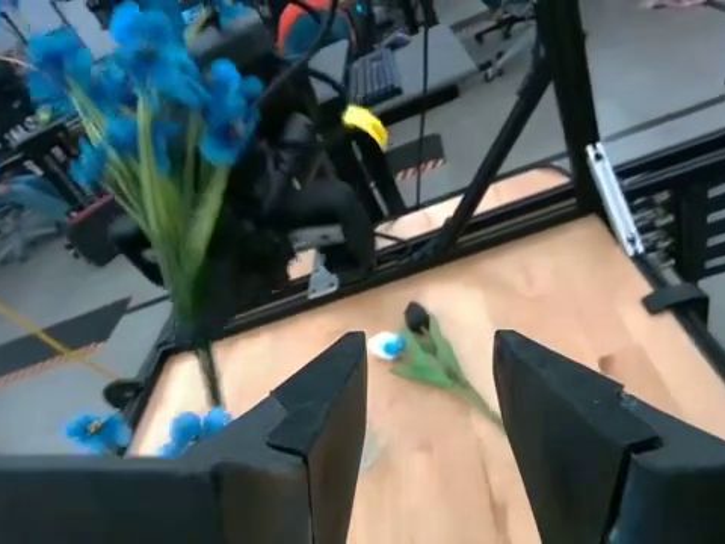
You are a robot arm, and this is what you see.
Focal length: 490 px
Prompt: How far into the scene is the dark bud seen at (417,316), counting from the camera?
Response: Approximately 62.4 cm

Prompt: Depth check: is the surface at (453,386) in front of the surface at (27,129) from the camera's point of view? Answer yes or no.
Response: Yes

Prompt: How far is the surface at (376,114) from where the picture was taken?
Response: Approximately 122.0 cm

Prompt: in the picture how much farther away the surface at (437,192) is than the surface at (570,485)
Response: Approximately 256.2 cm

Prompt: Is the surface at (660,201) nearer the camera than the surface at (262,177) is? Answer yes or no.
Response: No

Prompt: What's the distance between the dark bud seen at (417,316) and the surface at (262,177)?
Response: Approximately 35.9 cm

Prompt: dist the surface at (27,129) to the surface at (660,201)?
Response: Approximately 455.1 cm

